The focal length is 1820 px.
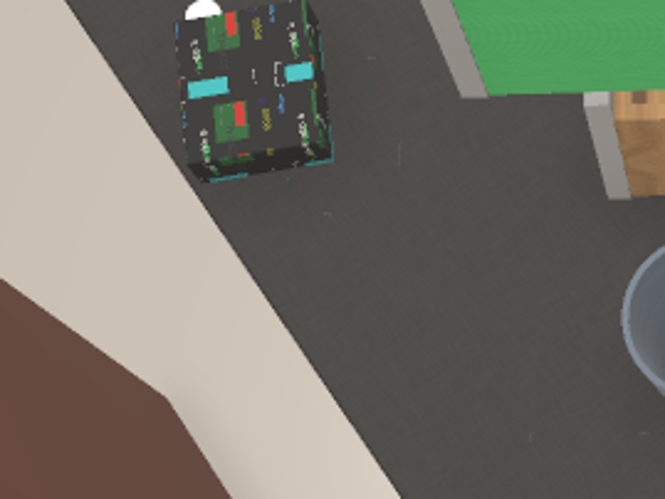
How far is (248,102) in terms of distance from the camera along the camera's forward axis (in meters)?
0.99

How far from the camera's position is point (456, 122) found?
99.0 centimetres

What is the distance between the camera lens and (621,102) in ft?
2.79

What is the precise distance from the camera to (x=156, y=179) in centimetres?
203.4

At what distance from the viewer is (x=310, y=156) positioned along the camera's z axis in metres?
0.99

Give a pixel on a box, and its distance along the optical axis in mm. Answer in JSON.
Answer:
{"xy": [253, 92], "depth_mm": 990}
